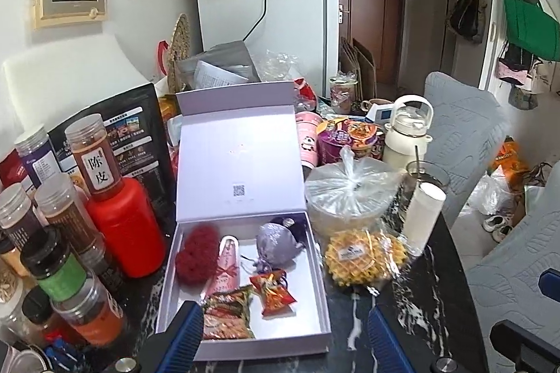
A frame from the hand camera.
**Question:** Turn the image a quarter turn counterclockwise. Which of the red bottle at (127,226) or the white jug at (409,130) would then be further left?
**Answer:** the white jug

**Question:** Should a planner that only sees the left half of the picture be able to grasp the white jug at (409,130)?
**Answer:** no

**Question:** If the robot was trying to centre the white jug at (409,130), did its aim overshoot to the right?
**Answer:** no

